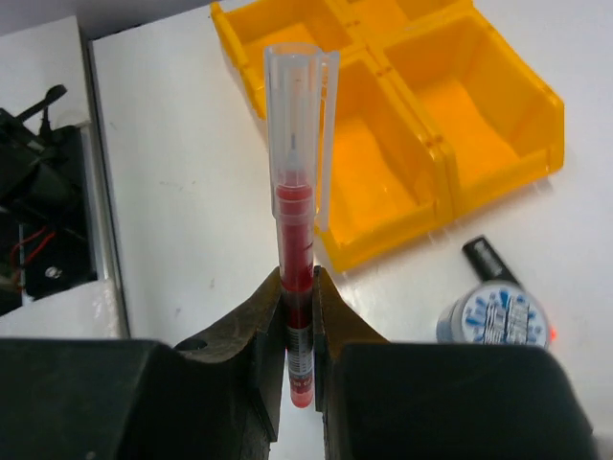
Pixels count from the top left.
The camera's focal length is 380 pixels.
closer one? the spot at (304,332) / the spot at (24,19)
=> The spot at (304,332)
How far is it from the spot at (304,332) over to the spot at (573,263) (millimetres)? A rough figure will do.
=> 330 millimeters
Pick the farther one: the spot at (569,233) or the spot at (156,34).
=> The spot at (156,34)
